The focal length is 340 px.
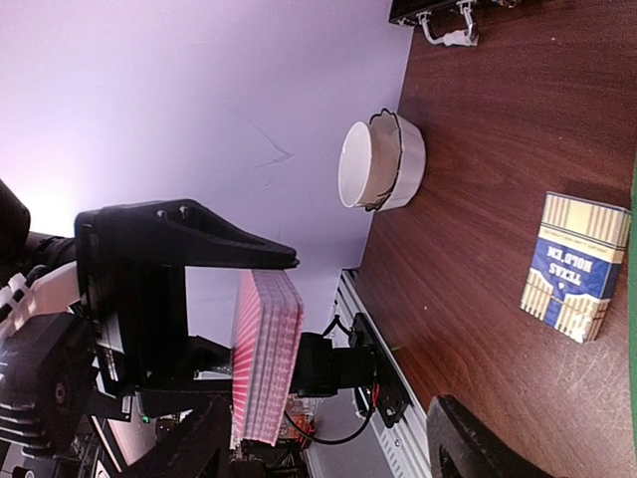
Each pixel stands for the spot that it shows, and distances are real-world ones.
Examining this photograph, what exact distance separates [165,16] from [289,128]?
27.4cm

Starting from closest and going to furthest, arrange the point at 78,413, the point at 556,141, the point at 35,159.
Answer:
the point at 78,413, the point at 556,141, the point at 35,159

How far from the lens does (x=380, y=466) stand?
424mm

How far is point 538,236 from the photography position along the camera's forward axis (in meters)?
0.214

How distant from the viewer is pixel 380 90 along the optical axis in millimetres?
516

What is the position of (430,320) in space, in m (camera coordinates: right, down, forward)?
(0.125, 0.097, 0.373)

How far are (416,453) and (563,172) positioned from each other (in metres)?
0.356

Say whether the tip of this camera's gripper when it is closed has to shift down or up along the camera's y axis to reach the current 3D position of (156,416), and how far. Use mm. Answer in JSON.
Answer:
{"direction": "down", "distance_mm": 38}

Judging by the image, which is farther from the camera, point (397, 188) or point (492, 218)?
point (397, 188)

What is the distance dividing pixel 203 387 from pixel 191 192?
442mm

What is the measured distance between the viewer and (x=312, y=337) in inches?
17.34

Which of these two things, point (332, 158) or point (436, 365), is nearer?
point (436, 365)

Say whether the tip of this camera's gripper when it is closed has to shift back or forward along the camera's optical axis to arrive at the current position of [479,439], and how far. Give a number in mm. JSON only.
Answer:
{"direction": "back", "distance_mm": 28}

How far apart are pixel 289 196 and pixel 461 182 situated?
31.3 cm

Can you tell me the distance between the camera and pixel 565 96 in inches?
7.98

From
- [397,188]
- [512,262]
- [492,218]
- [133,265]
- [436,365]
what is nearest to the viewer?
[133,265]

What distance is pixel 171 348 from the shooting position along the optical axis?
0.183 meters

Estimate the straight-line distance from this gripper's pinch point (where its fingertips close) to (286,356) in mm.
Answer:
26

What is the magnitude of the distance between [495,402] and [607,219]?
0.189m

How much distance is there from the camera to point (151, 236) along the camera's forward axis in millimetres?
131

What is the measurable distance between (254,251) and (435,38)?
0.396 meters

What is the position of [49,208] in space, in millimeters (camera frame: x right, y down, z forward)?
(-502, -51, 475)

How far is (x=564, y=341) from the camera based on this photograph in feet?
0.648

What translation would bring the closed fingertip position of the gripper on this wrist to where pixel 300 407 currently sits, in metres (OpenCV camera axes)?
(-0.061, 0.378, 0.687)

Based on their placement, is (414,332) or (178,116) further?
(178,116)

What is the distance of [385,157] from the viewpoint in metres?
0.392

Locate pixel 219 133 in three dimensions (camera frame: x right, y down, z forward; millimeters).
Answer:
(-165, -163, 503)
